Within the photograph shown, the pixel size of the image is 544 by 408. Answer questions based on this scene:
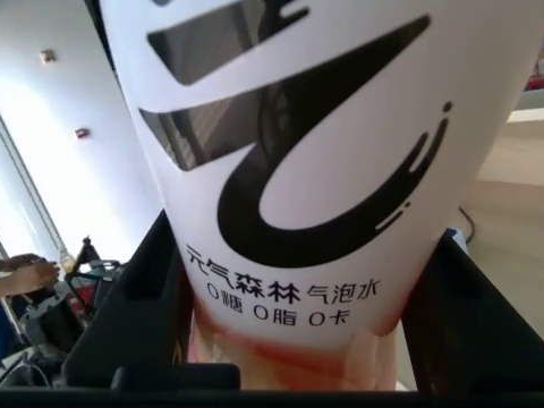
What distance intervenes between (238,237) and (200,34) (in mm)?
33

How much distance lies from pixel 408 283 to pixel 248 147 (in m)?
0.049

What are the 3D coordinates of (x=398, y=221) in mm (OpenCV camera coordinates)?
(21, 3, 62)

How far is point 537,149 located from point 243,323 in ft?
2.602

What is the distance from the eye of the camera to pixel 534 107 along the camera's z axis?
0.576 m

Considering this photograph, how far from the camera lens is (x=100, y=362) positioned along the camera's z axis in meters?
0.067

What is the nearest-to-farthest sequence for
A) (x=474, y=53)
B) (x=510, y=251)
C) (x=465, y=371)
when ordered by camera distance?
1. (x=474, y=53)
2. (x=465, y=371)
3. (x=510, y=251)

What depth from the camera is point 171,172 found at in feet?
0.205

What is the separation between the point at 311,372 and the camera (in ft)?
0.285

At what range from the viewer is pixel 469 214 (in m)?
0.693

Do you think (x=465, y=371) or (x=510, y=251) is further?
(x=510, y=251)

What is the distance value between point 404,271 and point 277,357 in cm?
3.5

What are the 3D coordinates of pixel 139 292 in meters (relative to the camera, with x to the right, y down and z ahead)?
(-0.030, 0.020, 0.083)

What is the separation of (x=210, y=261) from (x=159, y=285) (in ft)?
0.069

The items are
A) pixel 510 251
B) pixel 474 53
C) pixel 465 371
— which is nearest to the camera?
pixel 474 53

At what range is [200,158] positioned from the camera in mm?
57

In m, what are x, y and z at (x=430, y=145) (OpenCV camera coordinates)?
(0.023, -0.008, 0.054)

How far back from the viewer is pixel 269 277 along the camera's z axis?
0.068 meters

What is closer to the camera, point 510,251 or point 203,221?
point 203,221

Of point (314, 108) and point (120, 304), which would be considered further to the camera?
point (120, 304)

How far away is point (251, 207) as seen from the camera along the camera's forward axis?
0.060 metres

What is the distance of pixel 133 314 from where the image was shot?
0.075 m

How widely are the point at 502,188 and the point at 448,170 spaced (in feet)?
2.695
